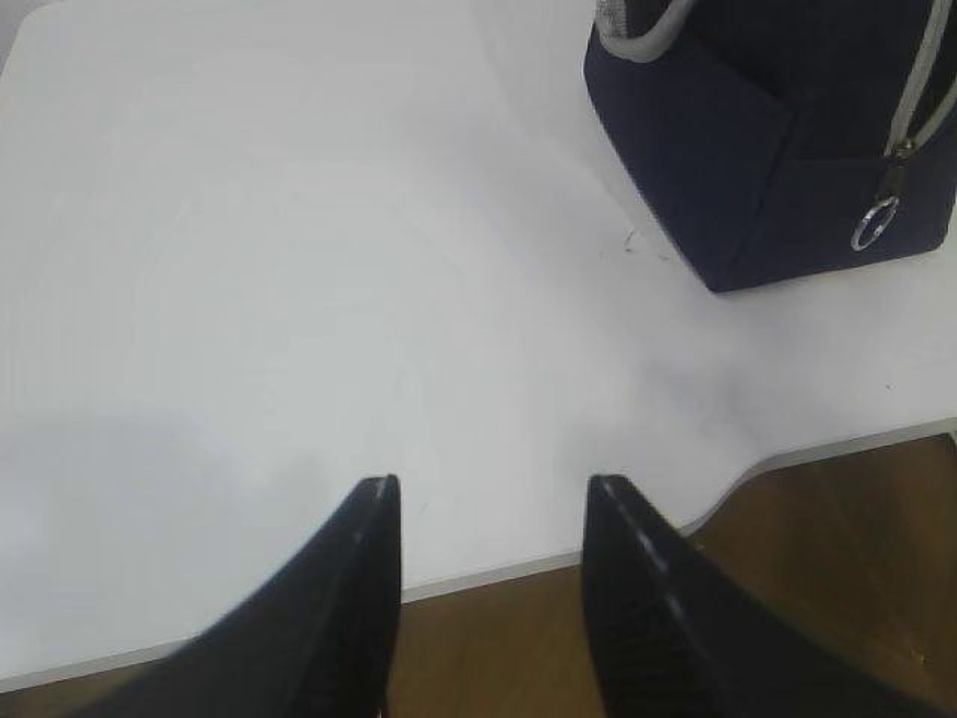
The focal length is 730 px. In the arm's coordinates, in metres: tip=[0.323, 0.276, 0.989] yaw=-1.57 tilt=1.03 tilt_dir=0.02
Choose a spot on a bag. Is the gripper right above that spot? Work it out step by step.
Bag: pixel (778, 135)
Where the gripper would land: below the picture
Error right in the picture: about 0.122 m
Error up in the picture: about 0.222 m
Picture right, in the arm's axes = (cos(yaw), sin(yaw)) = (cos(-1.57), sin(-1.57)) = (0.001, -1.000)
Picture up, in the arm's axes = (-sin(yaw), cos(yaw)) = (1.000, 0.001)
Move = error right * picture right + error up * picture up = 0.122 * (0.001, -1.000) + 0.222 * (1.000, 0.001) = (0.222, -0.122) m
Goal = tip + move = (0.323, 0.276) + (0.222, -0.122) = (0.545, 0.154) m
Length of the move = sqrt(0.222^2 + (-0.122)^2) = 0.253 m
Lined up (within 0.02 m)? 0.253 >= 0.02, so no
